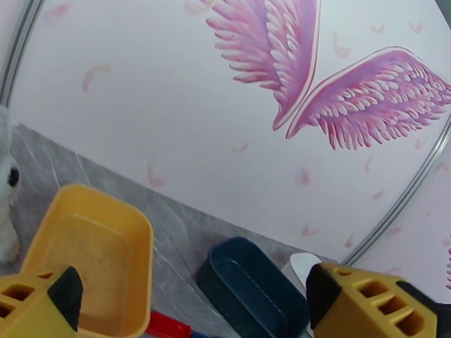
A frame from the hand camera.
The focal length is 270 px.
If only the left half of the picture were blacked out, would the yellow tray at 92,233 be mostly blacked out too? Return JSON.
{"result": "yes"}
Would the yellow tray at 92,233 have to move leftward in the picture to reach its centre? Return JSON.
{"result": "no"}
